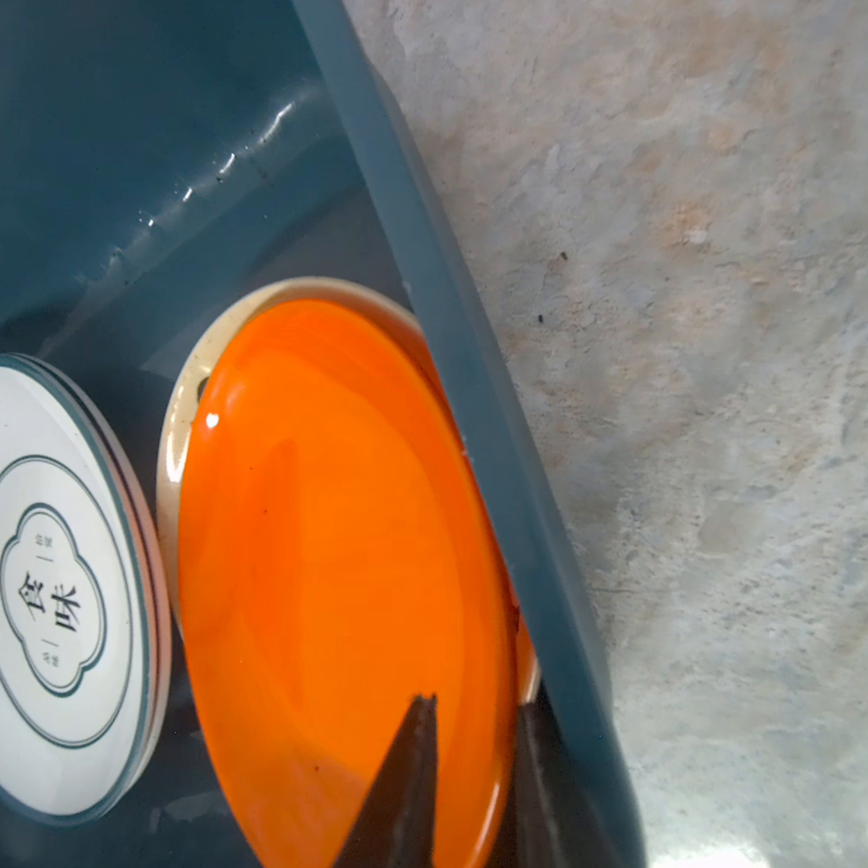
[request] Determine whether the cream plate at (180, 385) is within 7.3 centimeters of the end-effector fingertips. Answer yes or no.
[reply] No.
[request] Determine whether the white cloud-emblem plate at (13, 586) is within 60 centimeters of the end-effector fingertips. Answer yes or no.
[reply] Yes.
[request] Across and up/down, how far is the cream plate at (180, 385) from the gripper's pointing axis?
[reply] Left: 9.5 centimeters / up: 2.3 centimeters.
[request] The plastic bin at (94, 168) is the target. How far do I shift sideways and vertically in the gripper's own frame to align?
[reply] Left: 12.5 centimeters / up: 8.3 centimeters.
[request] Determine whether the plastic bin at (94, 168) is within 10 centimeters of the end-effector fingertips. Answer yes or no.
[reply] No.
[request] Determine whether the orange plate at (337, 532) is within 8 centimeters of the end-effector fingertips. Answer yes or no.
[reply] Yes.
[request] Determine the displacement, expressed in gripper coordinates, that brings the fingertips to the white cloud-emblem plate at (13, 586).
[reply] Left: 20.8 centimeters / down: 7.8 centimeters / forward: 12.3 centimeters.
